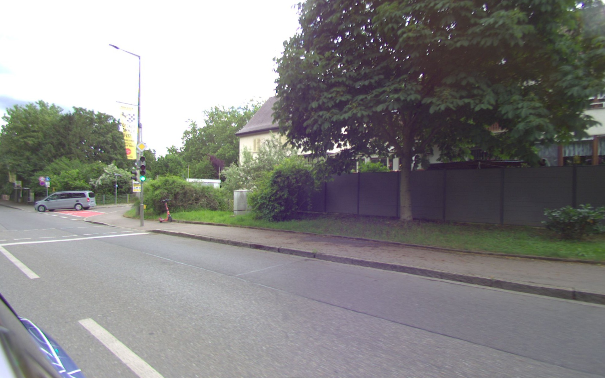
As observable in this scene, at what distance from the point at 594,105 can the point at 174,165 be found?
44.3m

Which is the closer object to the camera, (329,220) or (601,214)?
(601,214)

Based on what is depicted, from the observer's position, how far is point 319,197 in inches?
611

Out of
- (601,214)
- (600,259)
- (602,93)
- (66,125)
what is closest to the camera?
(600,259)

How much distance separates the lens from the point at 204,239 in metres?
10.9

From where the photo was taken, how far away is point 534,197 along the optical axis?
32.5 feet

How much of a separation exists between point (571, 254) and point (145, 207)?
22181mm

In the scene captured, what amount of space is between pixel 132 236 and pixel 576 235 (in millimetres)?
14447

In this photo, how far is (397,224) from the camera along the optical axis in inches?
427

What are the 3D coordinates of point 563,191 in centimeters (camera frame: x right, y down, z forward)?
(797, 11, 943)

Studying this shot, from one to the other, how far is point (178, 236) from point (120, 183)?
31086 millimetres

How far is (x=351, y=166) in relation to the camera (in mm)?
12601

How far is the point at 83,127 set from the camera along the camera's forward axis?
48016 mm

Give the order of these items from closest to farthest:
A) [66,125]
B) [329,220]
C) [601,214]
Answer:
[601,214]
[329,220]
[66,125]

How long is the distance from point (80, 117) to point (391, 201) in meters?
55.4

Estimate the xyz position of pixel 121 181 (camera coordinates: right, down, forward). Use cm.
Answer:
(-2125, -73, 3779)

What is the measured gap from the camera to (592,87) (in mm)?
6370

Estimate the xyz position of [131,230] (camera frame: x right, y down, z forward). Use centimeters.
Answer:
(-791, 196, 1493)

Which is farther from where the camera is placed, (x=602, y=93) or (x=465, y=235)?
(x=465, y=235)

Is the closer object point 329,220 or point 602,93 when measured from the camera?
point 602,93

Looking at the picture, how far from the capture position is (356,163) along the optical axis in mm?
12382

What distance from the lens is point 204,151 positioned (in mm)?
73523

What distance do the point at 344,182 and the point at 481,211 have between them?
5683 mm
